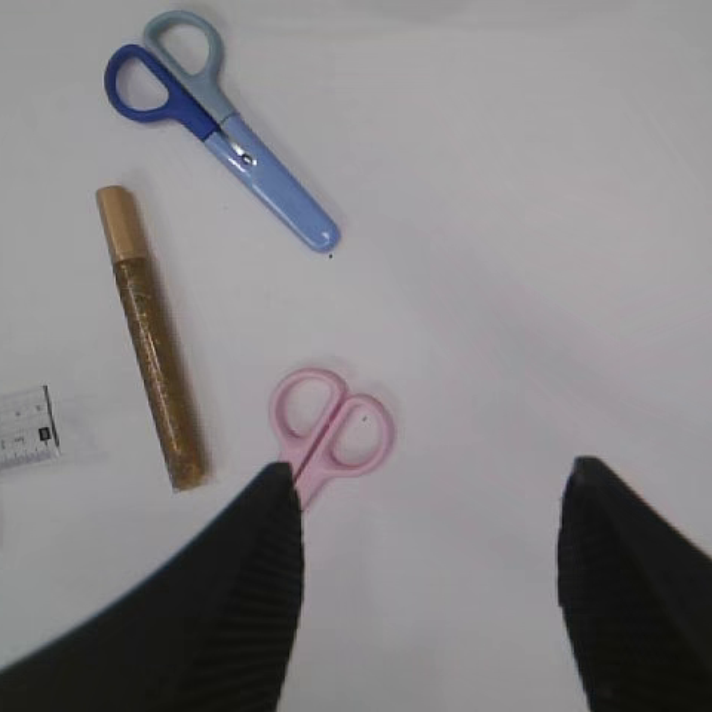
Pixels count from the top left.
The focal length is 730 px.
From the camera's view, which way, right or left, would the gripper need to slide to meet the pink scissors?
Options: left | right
left
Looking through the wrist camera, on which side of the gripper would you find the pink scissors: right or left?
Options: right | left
left
